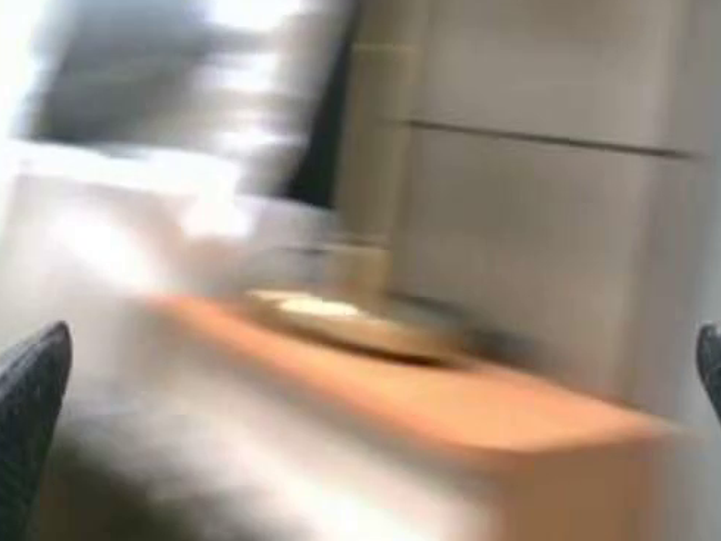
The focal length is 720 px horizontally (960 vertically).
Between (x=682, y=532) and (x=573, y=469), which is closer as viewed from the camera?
(x=573, y=469)

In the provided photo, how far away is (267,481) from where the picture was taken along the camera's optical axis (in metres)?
0.534

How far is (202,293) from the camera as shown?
26.53 inches

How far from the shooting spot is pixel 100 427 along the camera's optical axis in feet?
2.022

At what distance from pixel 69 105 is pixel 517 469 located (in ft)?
1.474

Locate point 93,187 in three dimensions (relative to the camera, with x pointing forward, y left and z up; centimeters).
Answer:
(60.4, 22.8, 5.3)

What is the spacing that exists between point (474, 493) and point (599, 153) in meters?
0.384

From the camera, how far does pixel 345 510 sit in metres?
0.481

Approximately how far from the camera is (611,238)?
2.298 ft

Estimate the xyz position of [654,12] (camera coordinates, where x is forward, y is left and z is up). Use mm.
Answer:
(675, -265, 175)

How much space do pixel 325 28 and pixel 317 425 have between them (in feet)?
1.446

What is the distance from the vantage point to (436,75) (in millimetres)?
833

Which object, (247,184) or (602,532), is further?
(247,184)

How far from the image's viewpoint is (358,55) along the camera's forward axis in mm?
836

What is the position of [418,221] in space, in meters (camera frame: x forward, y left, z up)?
(0.851, -0.067, 0.043)

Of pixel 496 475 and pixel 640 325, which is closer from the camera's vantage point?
pixel 496 475

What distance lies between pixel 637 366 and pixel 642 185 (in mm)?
126

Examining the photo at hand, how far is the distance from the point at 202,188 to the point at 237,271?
70 mm

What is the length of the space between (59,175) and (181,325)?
0.137m

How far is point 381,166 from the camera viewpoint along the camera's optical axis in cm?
69.9

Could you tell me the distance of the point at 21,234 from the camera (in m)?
0.553
